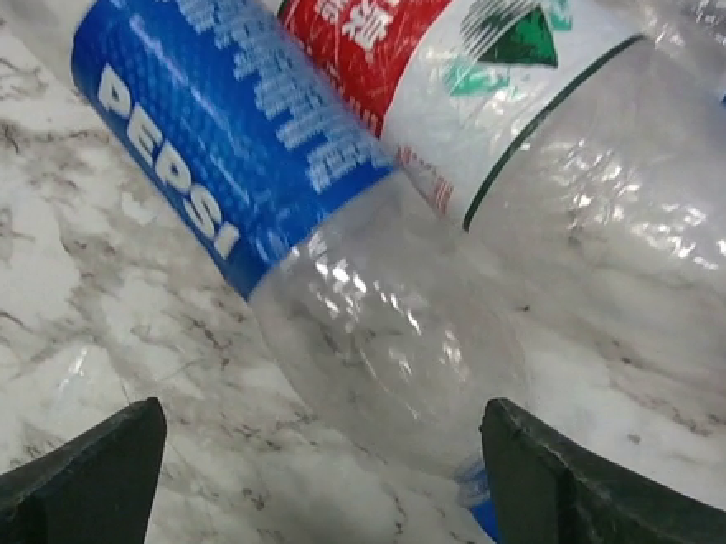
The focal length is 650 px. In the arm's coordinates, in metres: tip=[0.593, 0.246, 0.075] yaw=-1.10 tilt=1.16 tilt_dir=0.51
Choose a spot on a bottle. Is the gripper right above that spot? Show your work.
Bottle: at (535, 119)
Spot straight below the gripper: (346, 442)
Offset right in the image ~ 0.054 m
Offset up in the image ~ 0.068 m
Image right, in the arm's axes = (cos(yaw), sin(yaw)) = (cos(-1.10), sin(-1.10)) = (0.454, -0.891)
Image up, in the arm's axes = (-sin(yaw), cos(yaw)) = (0.891, 0.454)
Move = offset right * image right + offset up * image up = 0.054 * (0.454, -0.891) + 0.068 * (0.891, 0.454) = (0.085, -0.017) m
New position = tip + move = (0.593, 0.246) + (0.085, -0.017) = (0.678, 0.229) m
Distance to move = sqrt(0.085**2 + (-0.017)**2) = 0.087 m
Lined up (within 0.02 m)? 0.087 >= 0.02, so no
